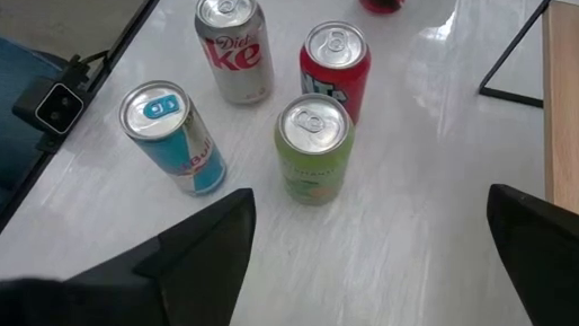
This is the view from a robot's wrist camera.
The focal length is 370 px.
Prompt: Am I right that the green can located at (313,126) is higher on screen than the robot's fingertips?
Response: Yes

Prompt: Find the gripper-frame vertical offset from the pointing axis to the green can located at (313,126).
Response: 3.0 centimeters down

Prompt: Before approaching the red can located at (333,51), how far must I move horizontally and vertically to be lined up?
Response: 1.5 centimeters to the left, 2.3 centimeters up

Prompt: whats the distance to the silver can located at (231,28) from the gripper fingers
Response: 27.0 centimeters

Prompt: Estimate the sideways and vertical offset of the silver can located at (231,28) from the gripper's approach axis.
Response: 10.7 centimeters to the left, 4.1 centimeters up

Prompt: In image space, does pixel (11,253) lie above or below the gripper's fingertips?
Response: Below

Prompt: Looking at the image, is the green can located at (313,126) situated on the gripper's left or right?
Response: Left

